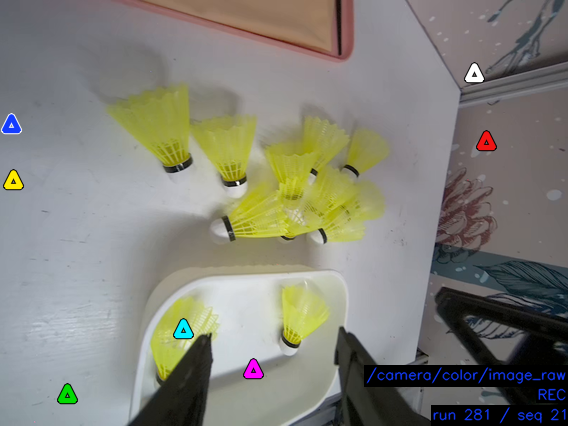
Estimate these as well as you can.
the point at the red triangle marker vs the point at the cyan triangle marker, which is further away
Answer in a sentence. My answer is the point at the red triangle marker.
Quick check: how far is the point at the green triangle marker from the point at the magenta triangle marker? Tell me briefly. Approximately 18.8 centimetres.
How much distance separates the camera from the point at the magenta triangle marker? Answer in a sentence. The camera is 30.9 centimetres from the point at the magenta triangle marker.
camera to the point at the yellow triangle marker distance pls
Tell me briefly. Close to 16.0 centimetres.
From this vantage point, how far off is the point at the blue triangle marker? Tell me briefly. Around 15.7 centimetres.
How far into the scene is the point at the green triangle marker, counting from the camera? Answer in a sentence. The depth is 19.3 centimetres.
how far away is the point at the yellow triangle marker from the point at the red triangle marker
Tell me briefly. Best guess: 92.9 centimetres.
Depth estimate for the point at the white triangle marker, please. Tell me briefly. Roughly 65.3 centimetres from the viewpoint.
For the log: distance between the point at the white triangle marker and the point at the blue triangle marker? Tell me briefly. Looks like 91.1 centimetres.
